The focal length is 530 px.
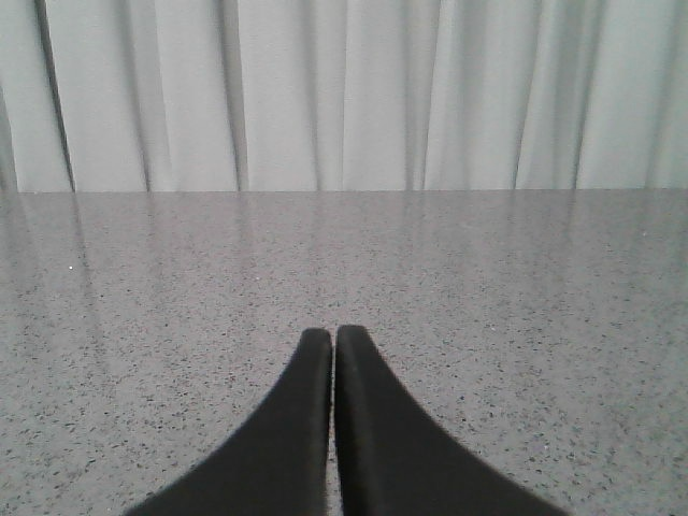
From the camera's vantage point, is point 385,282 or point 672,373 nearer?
point 672,373

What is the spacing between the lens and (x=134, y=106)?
749 mm

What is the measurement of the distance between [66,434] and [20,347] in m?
0.117

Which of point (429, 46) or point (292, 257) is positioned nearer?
point (292, 257)

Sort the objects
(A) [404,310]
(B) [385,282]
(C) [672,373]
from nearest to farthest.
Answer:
(C) [672,373] → (A) [404,310] → (B) [385,282]

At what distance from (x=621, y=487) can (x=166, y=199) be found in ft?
2.062

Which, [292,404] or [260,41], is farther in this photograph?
[260,41]

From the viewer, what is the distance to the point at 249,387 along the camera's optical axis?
0.329 m

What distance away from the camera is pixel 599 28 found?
0.703m

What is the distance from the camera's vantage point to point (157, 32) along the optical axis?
692mm

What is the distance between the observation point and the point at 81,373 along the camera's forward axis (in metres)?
0.346

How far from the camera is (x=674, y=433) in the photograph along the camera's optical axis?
0.932 ft

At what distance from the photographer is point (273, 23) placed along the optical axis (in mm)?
700

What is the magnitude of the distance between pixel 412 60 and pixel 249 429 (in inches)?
28.04

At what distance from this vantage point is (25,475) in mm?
264

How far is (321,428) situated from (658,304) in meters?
0.434

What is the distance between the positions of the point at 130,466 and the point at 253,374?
3.62 inches

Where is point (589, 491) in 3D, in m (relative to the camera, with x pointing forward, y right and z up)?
(0.249, 0.120, -0.119)

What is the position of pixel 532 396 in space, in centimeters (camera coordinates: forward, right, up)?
(31.7, 12.0, -9.5)

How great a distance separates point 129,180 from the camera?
77.2cm

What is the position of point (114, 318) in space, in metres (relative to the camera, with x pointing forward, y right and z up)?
(0.416, -0.168, -0.064)

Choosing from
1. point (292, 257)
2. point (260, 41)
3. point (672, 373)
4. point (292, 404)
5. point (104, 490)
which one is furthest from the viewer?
point (260, 41)

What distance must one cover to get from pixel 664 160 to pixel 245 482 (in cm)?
86.5
